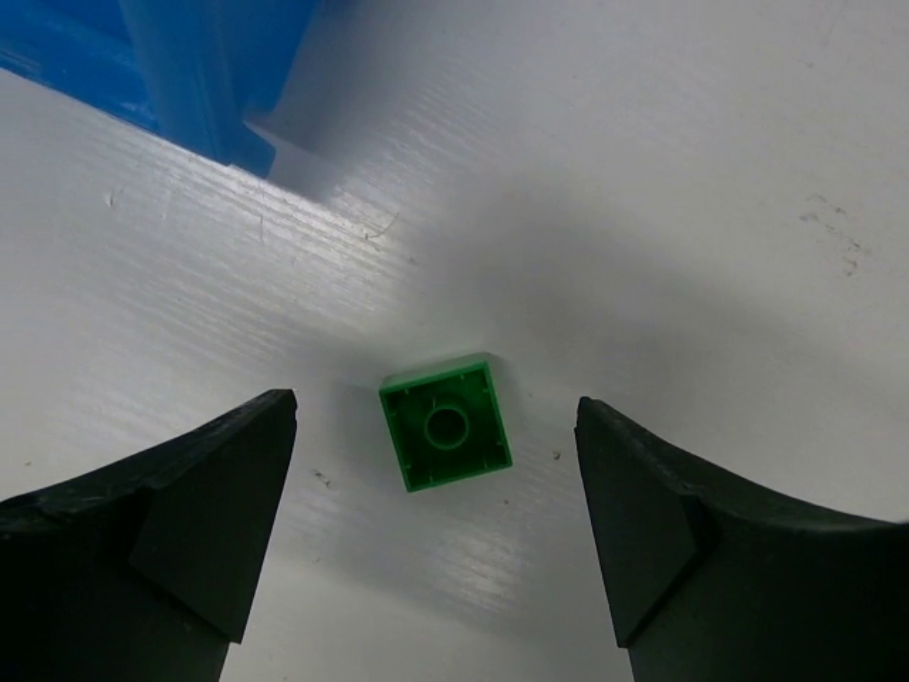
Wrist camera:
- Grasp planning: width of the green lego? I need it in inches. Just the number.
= 1.2
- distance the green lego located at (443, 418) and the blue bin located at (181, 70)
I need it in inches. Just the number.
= 4.1
